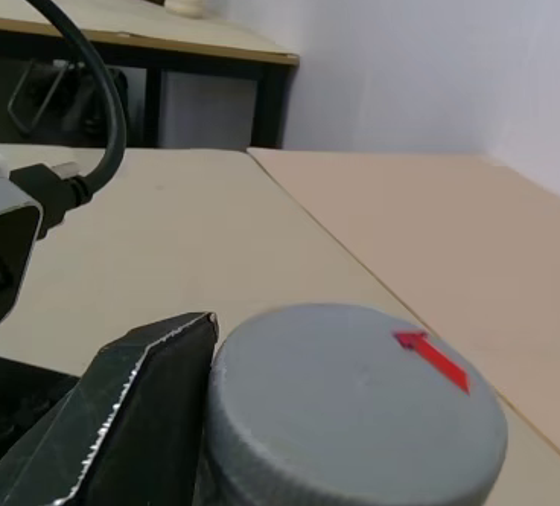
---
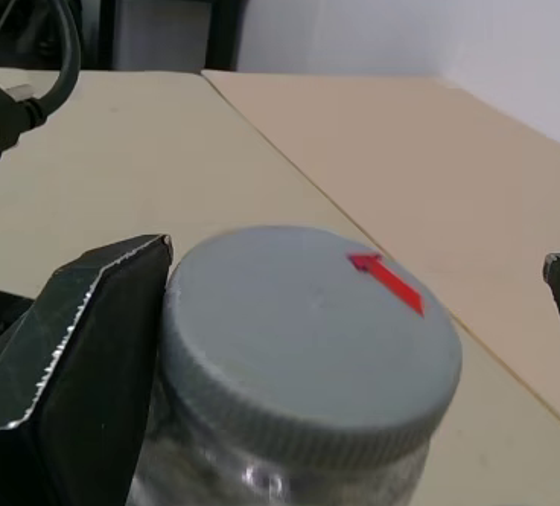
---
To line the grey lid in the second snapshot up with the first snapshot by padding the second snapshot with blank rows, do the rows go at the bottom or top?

Top

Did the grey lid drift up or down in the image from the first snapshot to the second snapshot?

Up

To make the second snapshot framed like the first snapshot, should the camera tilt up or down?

Up

